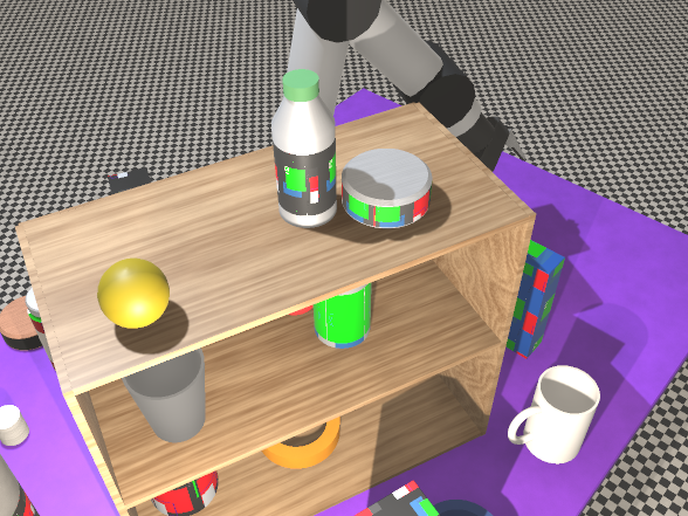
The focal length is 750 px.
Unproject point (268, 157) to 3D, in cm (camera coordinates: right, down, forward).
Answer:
(-7.8, -10.5, 77.4)

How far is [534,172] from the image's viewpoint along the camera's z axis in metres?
1.361

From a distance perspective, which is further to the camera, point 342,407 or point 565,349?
point 565,349

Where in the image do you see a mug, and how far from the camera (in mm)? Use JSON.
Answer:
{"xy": [552, 425], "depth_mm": 896}

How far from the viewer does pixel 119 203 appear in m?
0.725

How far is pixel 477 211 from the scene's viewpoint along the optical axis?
0.711m

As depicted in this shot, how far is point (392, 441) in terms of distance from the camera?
963mm

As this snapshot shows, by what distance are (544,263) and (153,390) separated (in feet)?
1.656

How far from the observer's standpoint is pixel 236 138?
2833 millimetres

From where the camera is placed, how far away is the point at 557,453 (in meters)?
0.930

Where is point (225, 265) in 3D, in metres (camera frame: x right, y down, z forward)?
(-0.106, 0.006, 0.664)

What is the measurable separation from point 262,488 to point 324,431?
0.339ft

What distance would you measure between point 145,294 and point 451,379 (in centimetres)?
53.5

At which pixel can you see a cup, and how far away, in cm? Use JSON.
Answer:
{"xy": [177, 408], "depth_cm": 69.8}

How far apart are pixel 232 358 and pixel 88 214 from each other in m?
0.225

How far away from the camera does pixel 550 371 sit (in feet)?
3.016

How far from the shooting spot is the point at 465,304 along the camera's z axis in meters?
0.878

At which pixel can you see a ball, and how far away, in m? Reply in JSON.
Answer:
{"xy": [133, 293], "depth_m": 0.575}

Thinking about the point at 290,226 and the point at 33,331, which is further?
the point at 33,331
